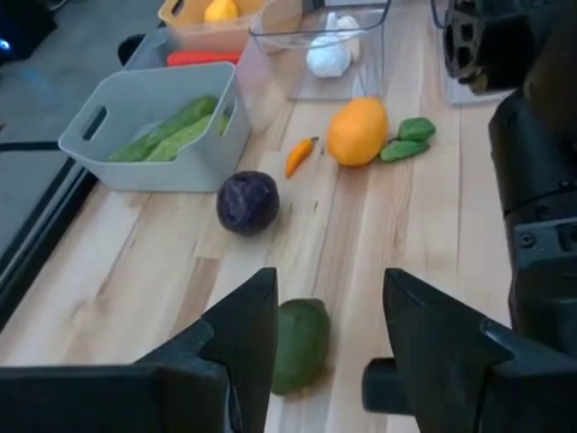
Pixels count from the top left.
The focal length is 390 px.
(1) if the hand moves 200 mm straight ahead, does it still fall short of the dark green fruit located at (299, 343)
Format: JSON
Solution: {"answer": false}
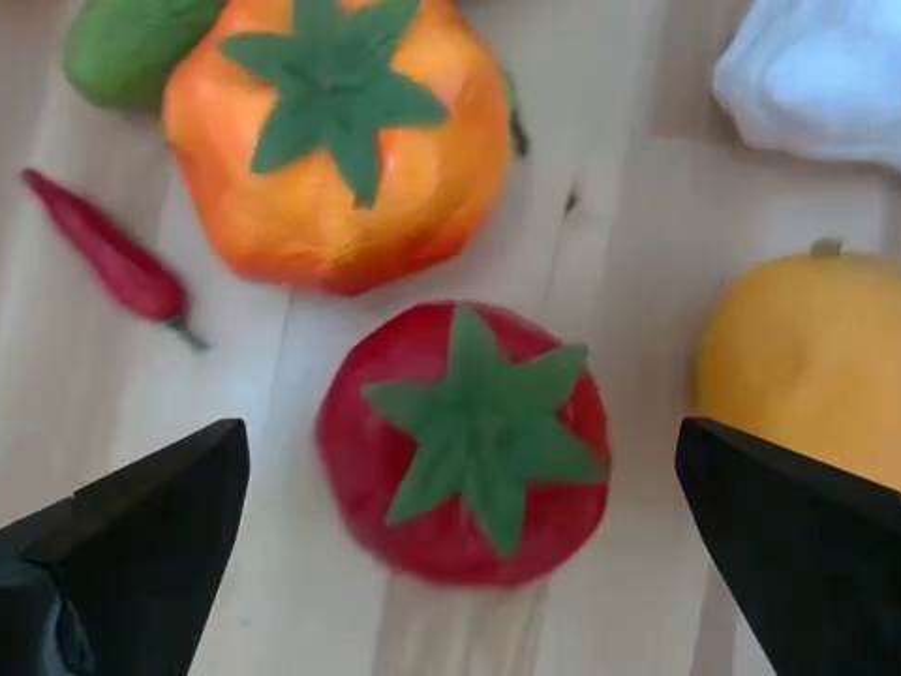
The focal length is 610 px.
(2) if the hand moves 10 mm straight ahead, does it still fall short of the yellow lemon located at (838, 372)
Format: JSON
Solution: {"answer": true}
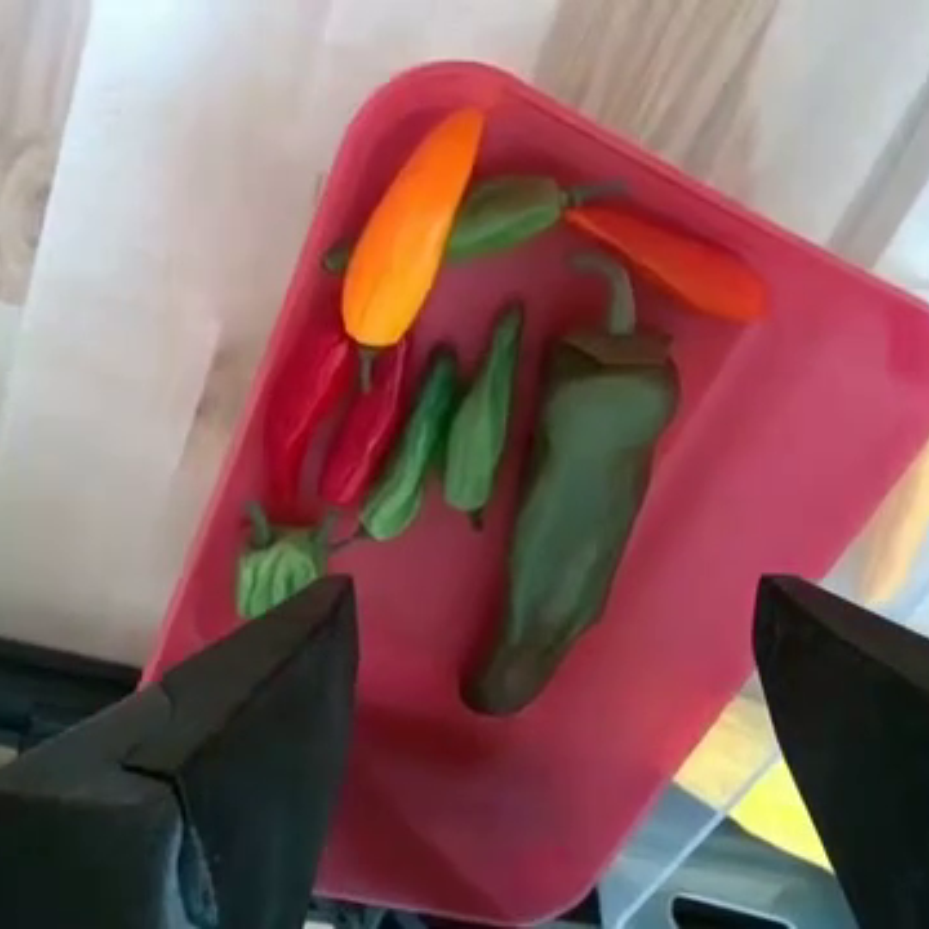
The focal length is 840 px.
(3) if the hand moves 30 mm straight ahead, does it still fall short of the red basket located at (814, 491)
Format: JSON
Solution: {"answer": true}
